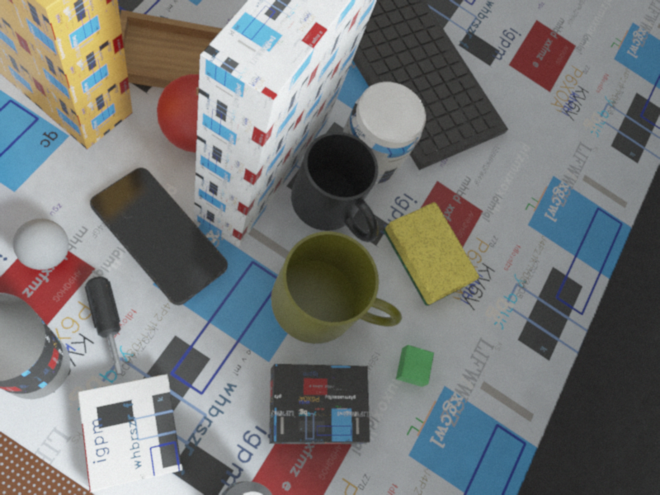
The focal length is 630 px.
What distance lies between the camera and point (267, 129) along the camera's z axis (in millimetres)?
437

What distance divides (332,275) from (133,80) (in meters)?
0.30

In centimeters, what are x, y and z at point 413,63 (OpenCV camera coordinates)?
(10.1, -22.2, 76.7)

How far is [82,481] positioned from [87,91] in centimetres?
34.8

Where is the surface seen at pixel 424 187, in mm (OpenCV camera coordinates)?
(109, -69, 727)

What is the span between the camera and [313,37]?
1.389ft

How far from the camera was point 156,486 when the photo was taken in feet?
1.85

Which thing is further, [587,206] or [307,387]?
[587,206]

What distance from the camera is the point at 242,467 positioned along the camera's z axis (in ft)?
1.92

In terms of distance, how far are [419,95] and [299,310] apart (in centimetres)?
33.0

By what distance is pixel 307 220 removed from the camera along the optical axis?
0.67 meters

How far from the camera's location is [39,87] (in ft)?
1.99

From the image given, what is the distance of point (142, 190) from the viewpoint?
0.65 m

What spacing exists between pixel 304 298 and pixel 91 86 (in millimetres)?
285

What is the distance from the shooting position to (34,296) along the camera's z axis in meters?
0.59

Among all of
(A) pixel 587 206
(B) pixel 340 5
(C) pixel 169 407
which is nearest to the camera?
(B) pixel 340 5

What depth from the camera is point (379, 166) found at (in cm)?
66.7

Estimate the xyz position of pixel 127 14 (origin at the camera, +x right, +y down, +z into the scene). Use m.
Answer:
(-0.224, -0.258, 0.701)

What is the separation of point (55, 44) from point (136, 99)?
0.621 ft

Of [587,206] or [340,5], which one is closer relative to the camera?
[340,5]

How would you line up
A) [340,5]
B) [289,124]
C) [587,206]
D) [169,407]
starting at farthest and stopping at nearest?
[587,206], [169,407], [289,124], [340,5]

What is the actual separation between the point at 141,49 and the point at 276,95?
372mm
